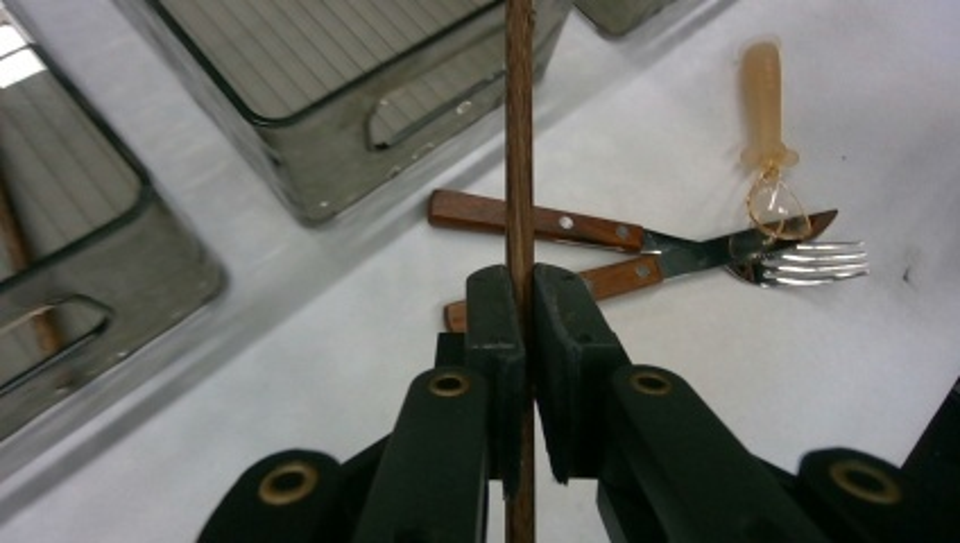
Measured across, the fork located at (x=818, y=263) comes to 1.9 cm.
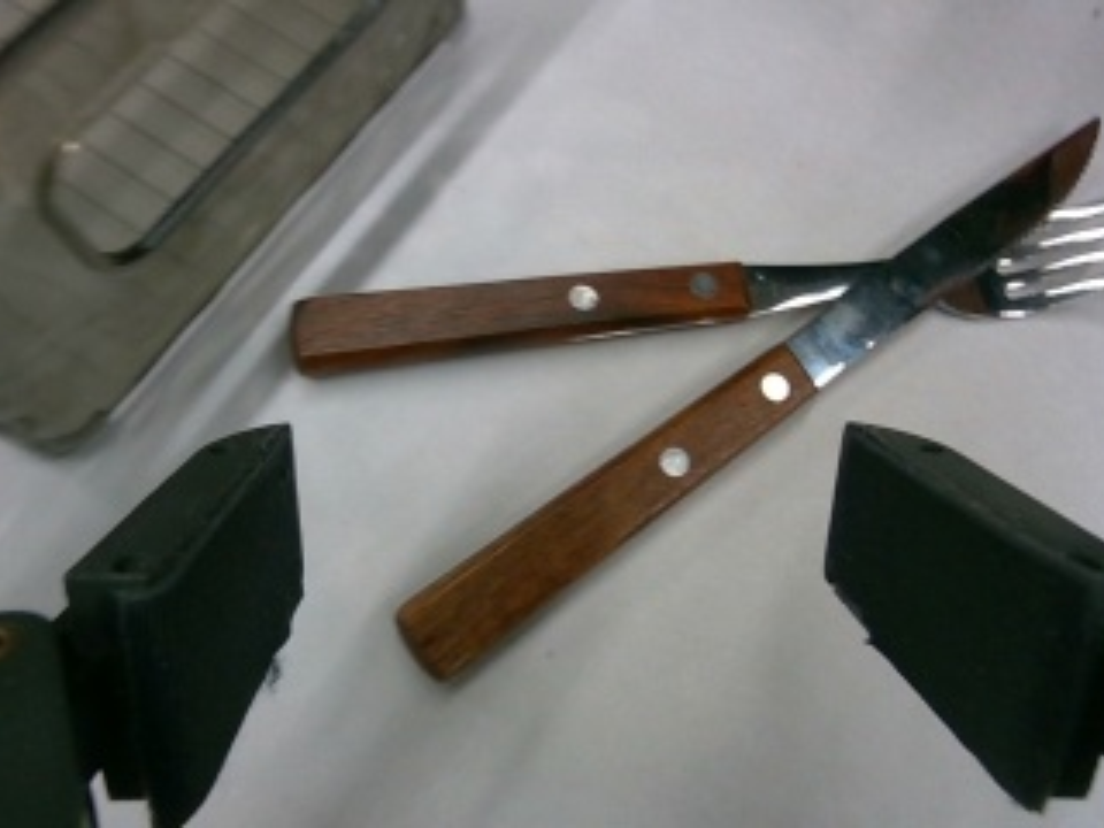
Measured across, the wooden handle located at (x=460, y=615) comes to 1.5 cm.
